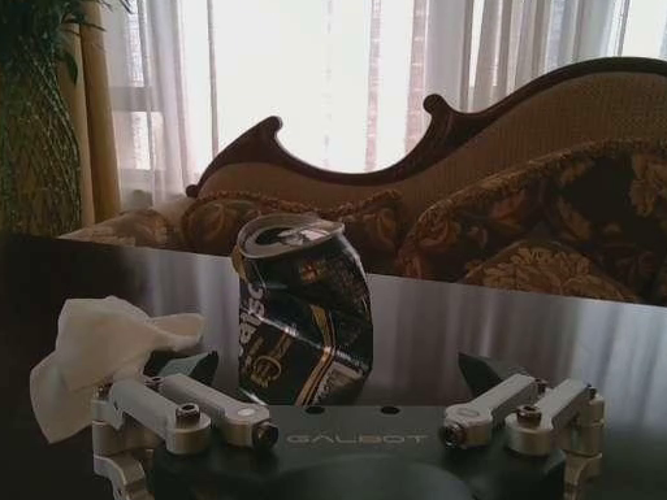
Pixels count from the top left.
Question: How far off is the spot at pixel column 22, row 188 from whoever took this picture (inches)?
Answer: Approximately 74.1 in.

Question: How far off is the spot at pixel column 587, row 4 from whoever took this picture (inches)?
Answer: Approximately 75.2 in.

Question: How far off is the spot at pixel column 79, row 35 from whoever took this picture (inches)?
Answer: Approximately 90.2 in.

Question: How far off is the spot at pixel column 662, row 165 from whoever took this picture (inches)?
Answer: Approximately 47.9 in.

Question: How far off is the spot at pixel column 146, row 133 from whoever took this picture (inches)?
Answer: Approximately 99.9 in.

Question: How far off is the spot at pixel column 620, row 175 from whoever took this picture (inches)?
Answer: Approximately 48.8 in.

